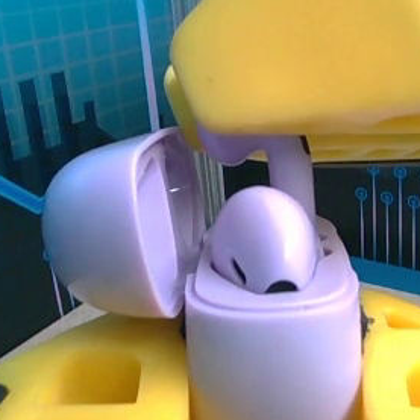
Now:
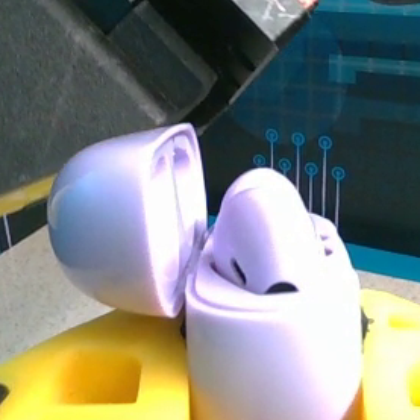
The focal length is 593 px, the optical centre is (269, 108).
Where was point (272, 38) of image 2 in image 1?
moved
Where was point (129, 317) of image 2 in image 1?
on the gripper
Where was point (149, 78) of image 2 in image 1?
moved
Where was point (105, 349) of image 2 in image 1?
on the gripper
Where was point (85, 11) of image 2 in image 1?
moved
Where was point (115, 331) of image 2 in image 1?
on the gripper
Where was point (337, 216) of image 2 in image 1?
out of view
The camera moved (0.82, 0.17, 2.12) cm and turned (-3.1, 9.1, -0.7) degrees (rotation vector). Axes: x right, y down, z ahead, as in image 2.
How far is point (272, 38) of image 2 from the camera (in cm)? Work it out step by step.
Match in image 1: it moved, so can't triangulate
Estimated depth ~ 9.5 cm
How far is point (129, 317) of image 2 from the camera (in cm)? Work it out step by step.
Match in image 1: it moves with the camera, so can't triangulate
Estimated depth ~ 7.4 cm
